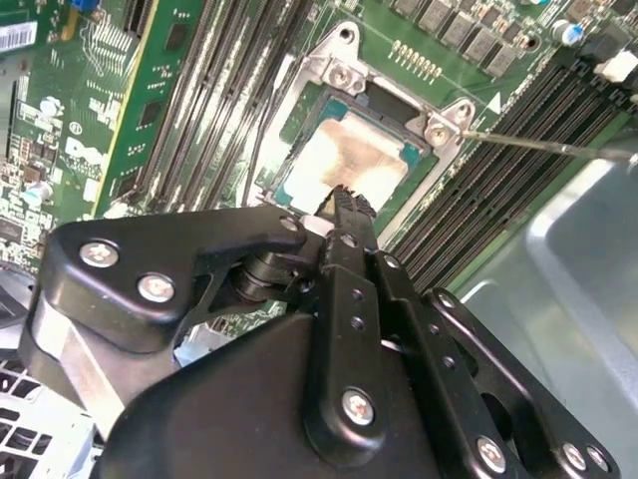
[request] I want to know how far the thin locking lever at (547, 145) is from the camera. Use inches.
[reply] 6.4 in.
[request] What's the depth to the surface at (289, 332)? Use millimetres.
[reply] 79 mm.
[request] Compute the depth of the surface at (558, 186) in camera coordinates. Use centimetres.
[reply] 17.9 cm.
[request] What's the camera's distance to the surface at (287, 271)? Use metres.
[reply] 0.109 m.
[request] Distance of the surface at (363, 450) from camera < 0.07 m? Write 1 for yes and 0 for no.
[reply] 1
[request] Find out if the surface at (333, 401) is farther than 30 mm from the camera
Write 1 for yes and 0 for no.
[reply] 1
